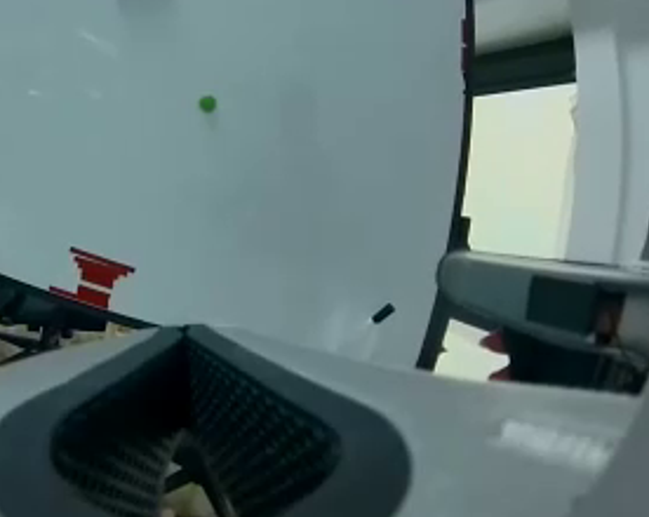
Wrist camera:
**Question:** which of pixel (106, 66) and pixel (429, 15) does the camera see from farther away
A) pixel (429, 15) B) pixel (106, 66)
**Answer:** A

**Question:** Where along the depth axis is the magnet @ (210, 104), counting from the camera?
A) 303 mm B) 163 mm C) 565 mm
**Answer:** C

**Question:** Measure the straight-line distance from the magnet @ (210, 104) to pixel (106, 66).
A) 217 mm B) 457 mm
**Answer:** A

**Question:** How far are pixel (285, 273) and pixel (55, 81) from each other?
A) 1260 mm B) 574 mm
**Answer:** B

**Question:** the depth at pixel (231, 316)?
A) 648 mm B) 932 mm
**Answer:** A

**Question:** How far does pixel (231, 316) sit from pixel (384, 142)?
A) 422 mm B) 651 mm
**Answer:** A

**Question:** Find the distance between pixel (285, 273) and the camera.
A) 661 mm B) 1436 mm
**Answer:** A

